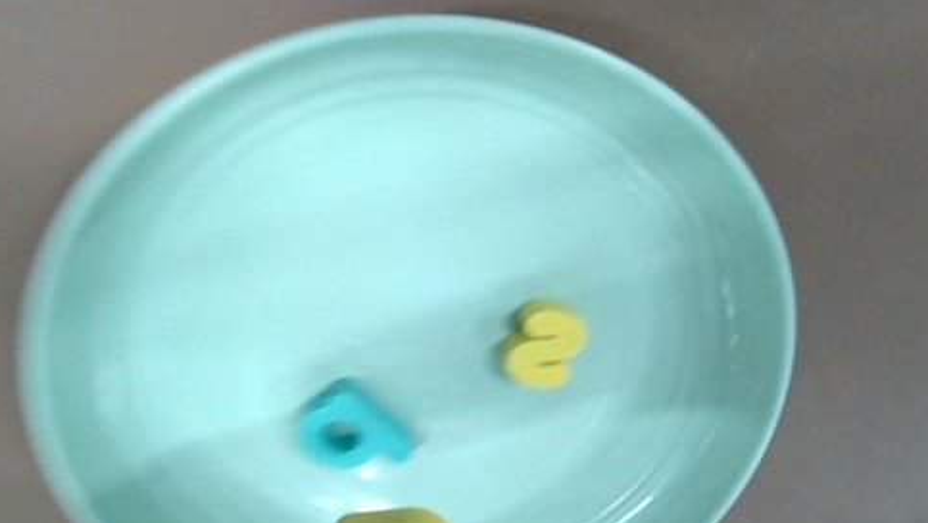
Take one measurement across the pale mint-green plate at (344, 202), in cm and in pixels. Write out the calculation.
Real span ≈ 18.9 cm
Edges: (24, 313), (792, 317)
Apparent span = √((792 - 24)² + (317 - 313)²) = 768 px
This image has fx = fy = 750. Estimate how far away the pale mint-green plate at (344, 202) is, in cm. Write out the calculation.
Distance = focal length · real span / apparent span = 750 · 18.9 / 768 = 18.5 cm
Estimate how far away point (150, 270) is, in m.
0.19
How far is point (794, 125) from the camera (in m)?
0.20
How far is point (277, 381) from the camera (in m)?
0.21
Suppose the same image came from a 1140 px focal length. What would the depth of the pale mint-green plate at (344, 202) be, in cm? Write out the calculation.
Distance = focal length · real span / apparent span = 1140 · 18.9 / 768 = 28.1 cm
